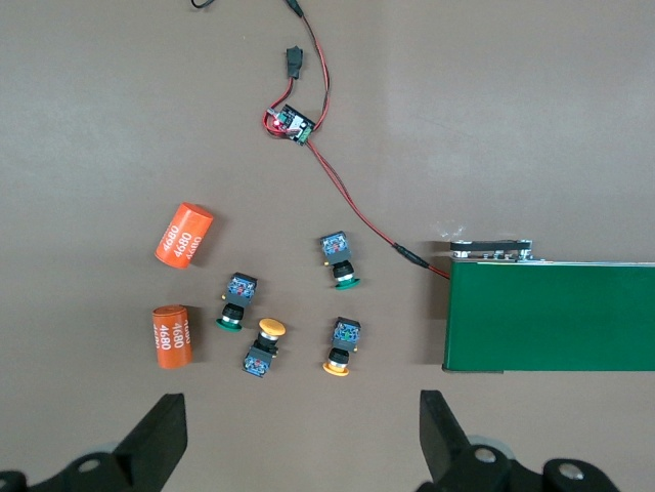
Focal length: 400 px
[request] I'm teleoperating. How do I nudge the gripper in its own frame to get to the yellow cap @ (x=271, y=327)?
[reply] 7.4 cm left, 8.1 cm down and 39.0 cm forward
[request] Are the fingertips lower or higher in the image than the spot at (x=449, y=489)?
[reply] higher
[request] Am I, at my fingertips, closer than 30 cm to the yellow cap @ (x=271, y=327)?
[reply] no
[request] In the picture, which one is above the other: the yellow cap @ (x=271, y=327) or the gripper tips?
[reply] the yellow cap @ (x=271, y=327)
